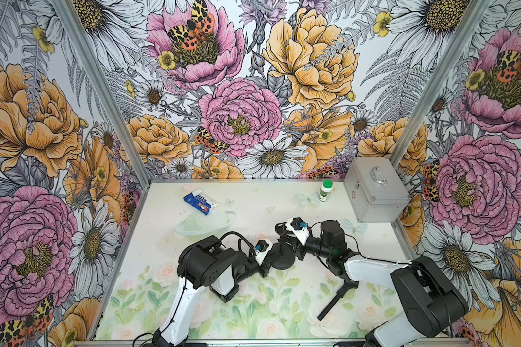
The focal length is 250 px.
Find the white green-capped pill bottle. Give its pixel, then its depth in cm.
(326, 187), 109.1 cm
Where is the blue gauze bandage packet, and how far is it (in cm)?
(204, 204), 109.8 cm
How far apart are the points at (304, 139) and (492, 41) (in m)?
0.624
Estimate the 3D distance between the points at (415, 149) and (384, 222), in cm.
32.9
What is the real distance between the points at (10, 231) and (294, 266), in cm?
82.7
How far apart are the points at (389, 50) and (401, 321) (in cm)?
83.4
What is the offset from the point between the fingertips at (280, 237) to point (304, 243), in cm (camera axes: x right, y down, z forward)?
7.0, 1.0, -8.1
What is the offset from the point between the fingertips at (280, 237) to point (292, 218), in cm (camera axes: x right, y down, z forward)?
2.8, -7.3, -10.0
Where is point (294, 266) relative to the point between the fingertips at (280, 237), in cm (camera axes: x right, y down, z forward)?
6.3, 12.2, 7.2
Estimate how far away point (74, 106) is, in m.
0.784
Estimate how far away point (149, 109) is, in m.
0.983
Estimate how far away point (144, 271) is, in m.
0.937
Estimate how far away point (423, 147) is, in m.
0.981
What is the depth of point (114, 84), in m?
0.905
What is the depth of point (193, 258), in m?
0.586
